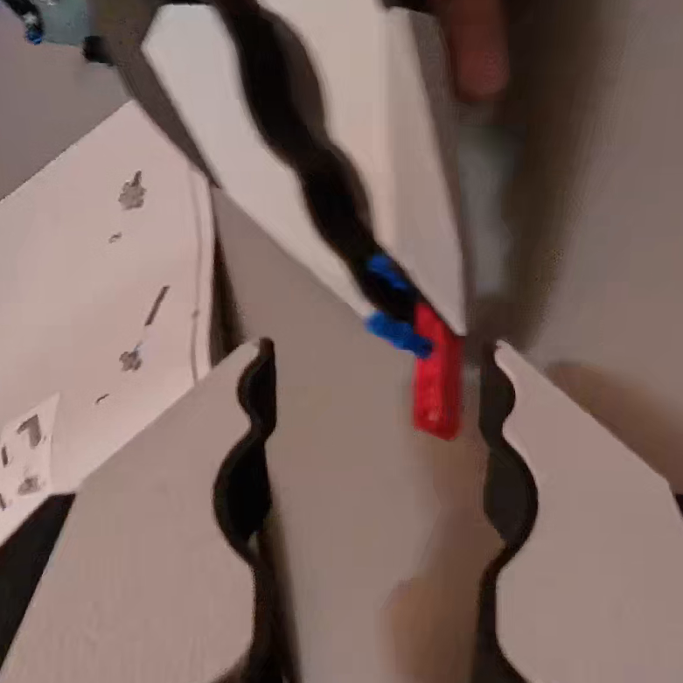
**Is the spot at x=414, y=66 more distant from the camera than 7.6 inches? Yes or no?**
no

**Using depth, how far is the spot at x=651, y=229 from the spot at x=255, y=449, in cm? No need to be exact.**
12 centimeters

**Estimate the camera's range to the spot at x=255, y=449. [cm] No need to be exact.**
10 centimeters

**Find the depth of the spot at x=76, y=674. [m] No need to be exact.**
0.07 meters

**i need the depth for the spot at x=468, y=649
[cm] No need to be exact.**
15 centimeters

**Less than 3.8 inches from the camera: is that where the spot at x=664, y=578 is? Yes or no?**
yes

